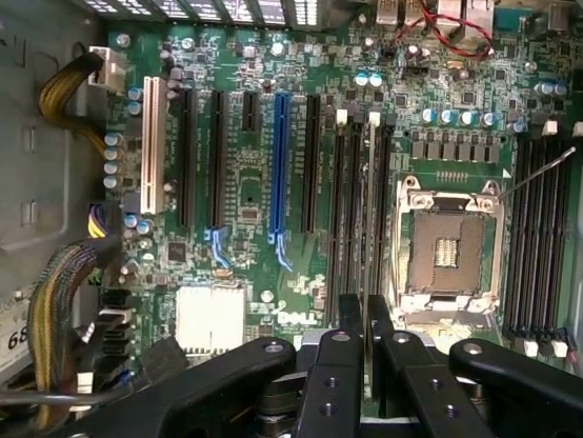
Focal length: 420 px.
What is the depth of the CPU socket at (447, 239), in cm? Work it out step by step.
Physical size: about 8.2 cm
Edge pixels: (442, 310), (451, 192)
Apparent size = sqrt((451 - 442)^2 + (310 - 192)^2) = 118 px
Distance from the camera = focal length * physical size / apparent size = 420 * 8.2 / 118 = 29.2 cm
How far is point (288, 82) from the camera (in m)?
0.275
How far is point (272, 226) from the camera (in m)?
0.269
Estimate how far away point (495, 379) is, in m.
0.096
